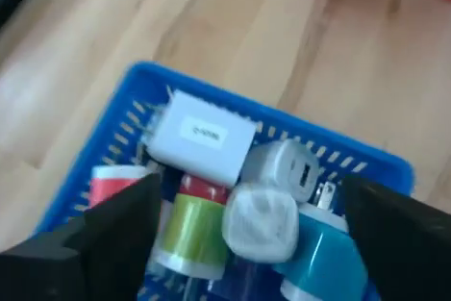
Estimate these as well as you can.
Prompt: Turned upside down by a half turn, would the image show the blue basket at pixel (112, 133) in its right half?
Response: yes

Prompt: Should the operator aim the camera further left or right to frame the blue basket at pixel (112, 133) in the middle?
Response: left

